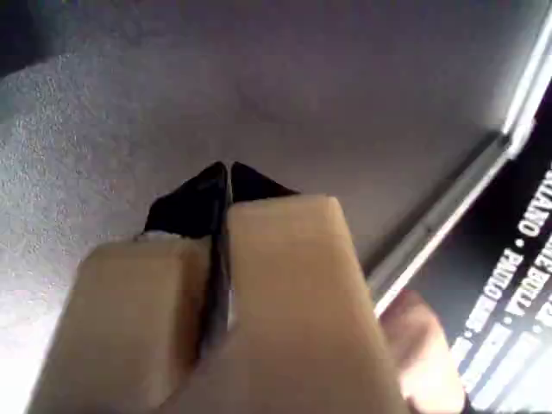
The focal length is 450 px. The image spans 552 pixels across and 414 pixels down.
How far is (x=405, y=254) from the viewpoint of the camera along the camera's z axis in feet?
1.287
